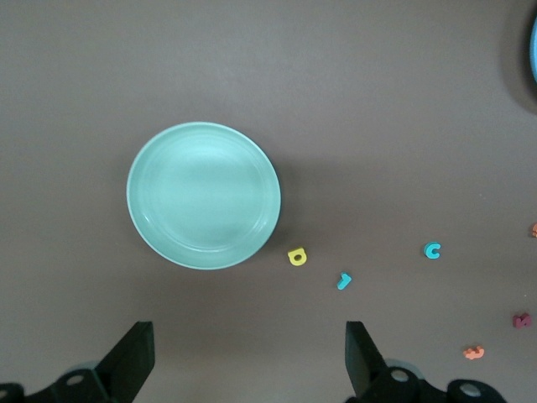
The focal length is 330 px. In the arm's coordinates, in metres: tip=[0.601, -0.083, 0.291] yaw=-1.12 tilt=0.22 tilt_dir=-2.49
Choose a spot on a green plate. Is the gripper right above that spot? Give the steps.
Green plate: pixel (204, 197)
Where the gripper would land: (253, 188)
Error right in the picture ≈ -0.068 m
Error up in the picture ≈ -0.012 m
Picture right, in the arm's axes = (cos(yaw), sin(yaw)) = (cos(-1.12), sin(-1.12)) = (0.436, -0.900)
Picture up, in the arm's axes = (-sin(yaw), cos(yaw)) = (0.900, 0.436)
Move = error right × picture right + error up × picture up = -0.068 × (0.436, -0.900) + (-0.012) × (0.900, 0.436) = (-0.040, 0.056) m
Goal = tip + move = (0.601, -0.083) + (-0.040, 0.056) = (0.561, -0.027) m
Distance to move = √((-0.040)² + 0.056²) = 0.069 m
Lined up (within 0.02 m)? 0.069 ≥ 0.02, so no
